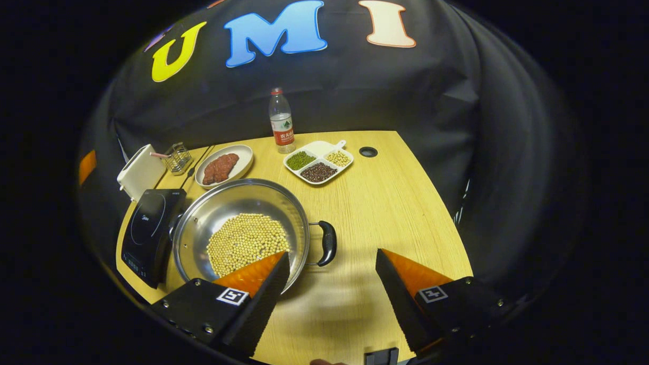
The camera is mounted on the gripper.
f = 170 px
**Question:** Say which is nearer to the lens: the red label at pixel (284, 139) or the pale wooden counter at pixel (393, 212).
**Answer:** pale wooden counter

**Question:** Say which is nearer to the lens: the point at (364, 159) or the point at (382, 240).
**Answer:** point at (382, 240)

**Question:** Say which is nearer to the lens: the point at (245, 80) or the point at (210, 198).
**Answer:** point at (210, 198)

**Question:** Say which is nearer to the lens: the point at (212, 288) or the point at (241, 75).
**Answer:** point at (212, 288)

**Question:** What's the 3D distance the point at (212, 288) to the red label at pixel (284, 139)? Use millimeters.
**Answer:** 471

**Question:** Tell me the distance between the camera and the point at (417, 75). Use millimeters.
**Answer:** 404

